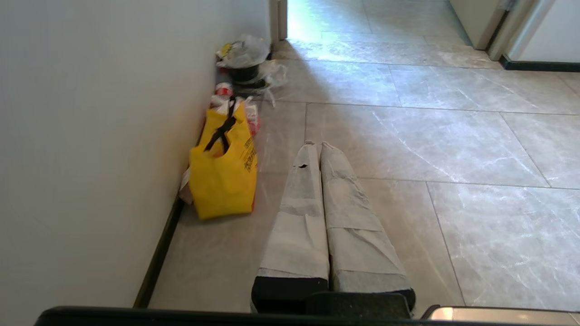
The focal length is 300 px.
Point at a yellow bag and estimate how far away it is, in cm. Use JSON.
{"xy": [228, 148], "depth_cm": 70.9}
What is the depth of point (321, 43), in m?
1.668
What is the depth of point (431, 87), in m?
1.373
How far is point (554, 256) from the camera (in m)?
0.805
